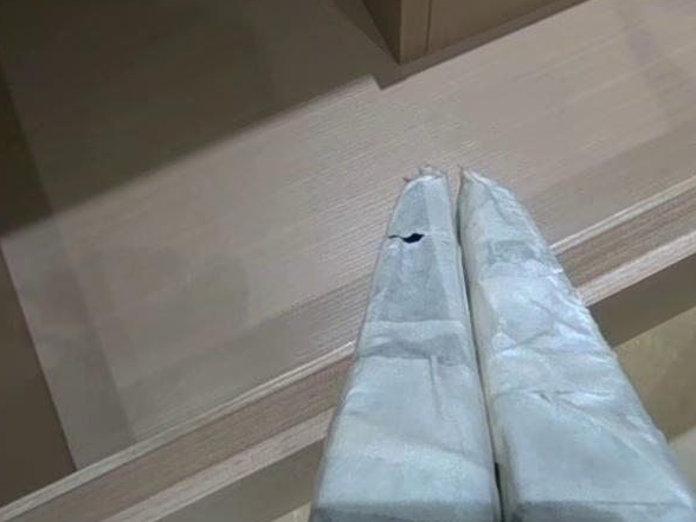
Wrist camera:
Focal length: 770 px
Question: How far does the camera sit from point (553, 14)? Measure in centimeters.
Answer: Looks like 46 centimeters.

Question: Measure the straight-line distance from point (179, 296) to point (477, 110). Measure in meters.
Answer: 0.20 meters or so.

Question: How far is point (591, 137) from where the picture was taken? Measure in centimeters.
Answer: Roughly 43 centimeters from the viewpoint.

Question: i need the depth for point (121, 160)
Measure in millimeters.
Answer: I'd say 435 millimeters.

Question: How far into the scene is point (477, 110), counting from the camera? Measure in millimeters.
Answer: That's 440 millimeters.

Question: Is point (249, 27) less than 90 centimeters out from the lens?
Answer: yes

